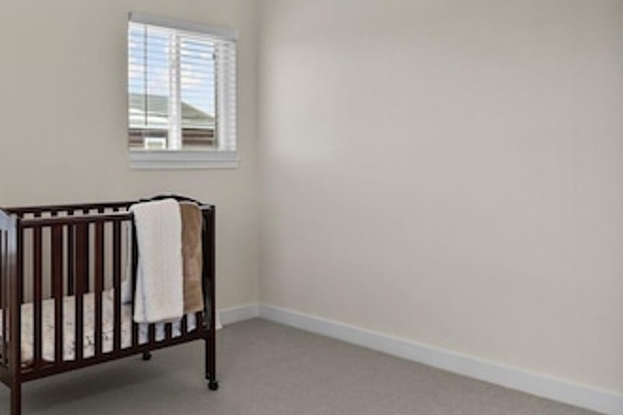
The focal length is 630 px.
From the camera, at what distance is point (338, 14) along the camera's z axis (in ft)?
11.8

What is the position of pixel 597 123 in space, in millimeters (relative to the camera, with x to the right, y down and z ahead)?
(1153, -354, 2810)

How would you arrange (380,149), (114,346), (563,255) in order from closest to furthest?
(114,346), (563,255), (380,149)

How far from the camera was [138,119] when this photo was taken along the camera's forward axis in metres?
3.44

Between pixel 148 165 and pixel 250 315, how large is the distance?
1.25 metres

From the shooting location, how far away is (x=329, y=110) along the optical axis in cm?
370

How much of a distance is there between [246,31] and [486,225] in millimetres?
1903

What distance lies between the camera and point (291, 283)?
3.99 m

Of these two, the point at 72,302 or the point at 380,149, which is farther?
the point at 380,149

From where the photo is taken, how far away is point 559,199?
2.94 m

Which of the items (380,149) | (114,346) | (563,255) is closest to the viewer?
(114,346)

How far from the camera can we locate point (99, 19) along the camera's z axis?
10.3 feet

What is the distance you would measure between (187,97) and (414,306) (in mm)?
1742

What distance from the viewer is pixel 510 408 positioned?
2844mm

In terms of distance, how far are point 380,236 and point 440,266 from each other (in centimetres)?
37

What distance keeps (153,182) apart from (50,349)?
1.37m

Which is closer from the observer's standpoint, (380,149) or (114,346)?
(114,346)

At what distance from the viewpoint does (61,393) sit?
2.73 m

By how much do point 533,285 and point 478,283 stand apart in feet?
0.83

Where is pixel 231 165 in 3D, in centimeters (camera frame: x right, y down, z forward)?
(-51, -27, 395)

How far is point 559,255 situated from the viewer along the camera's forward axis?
2.96 meters

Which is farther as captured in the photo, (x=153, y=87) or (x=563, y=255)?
(x=153, y=87)

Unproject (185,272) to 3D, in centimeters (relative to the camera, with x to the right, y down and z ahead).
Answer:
(-55, 28, 271)
